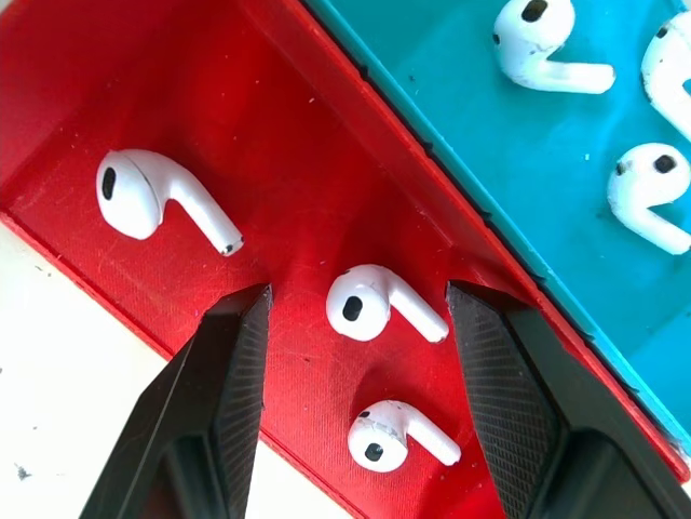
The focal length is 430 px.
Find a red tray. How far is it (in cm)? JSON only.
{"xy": [270, 162], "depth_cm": 10.8}
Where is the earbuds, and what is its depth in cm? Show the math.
Pixel: (367, 305)
Edges: (326, 302), (426, 303)
Span in pixels = √((426 - 326)² + (303 - 302)²) = 100 px
Actual span ≈ 2.7 cm
Depth = focal length · actual span / span in pixels = 430 · 2.7 / 100 = 11.6 cm
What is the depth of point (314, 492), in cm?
13.4
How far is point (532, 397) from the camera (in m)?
0.06
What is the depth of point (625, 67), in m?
0.11
